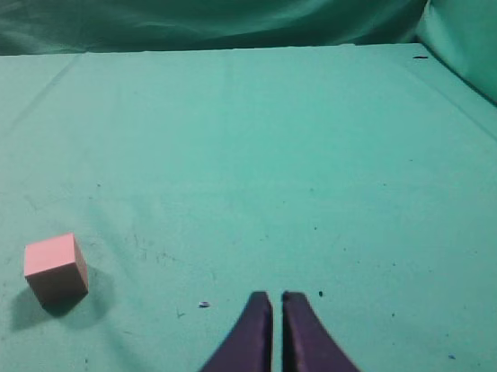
Do we move right or left to line up with the cube block located at (55, 265)? Reply in plain English. From what I can see, left.
remaining end effector advance to the cube block located at (55, 265)? Reply in plain English. That'd be 14.6 centimeters.
